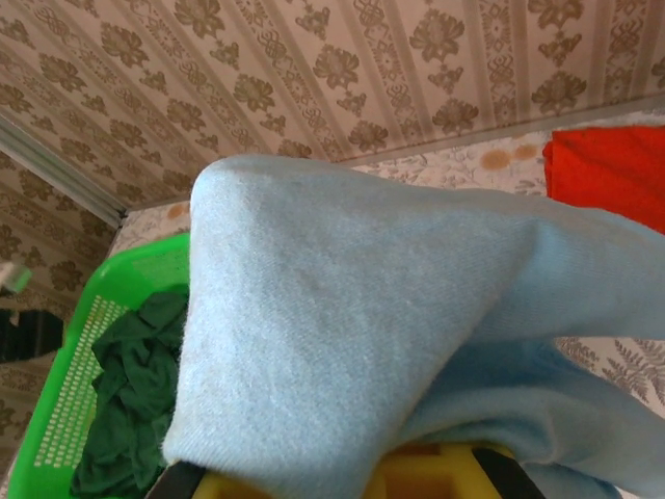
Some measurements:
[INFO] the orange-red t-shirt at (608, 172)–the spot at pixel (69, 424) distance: 30.3 inches
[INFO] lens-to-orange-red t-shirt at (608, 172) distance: 18.6 inches
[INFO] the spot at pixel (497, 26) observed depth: 19.5 inches
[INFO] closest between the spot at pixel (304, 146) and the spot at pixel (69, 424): the spot at pixel (69, 424)
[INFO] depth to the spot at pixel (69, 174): 33.3 inches
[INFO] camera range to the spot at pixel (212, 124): 27.4 inches
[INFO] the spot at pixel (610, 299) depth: 3.1 inches
